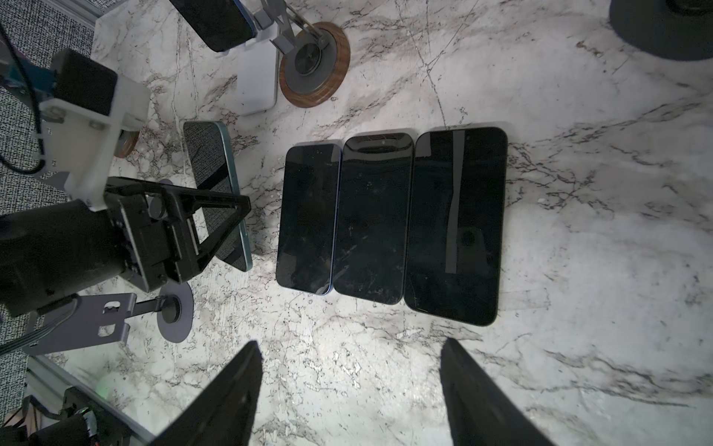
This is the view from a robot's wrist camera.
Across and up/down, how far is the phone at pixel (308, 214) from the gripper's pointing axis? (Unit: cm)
left by 3.7 / down by 3.3

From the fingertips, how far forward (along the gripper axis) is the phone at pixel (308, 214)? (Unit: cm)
17.5

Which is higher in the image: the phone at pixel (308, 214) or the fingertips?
the phone at pixel (308, 214)

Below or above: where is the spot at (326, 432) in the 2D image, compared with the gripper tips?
below

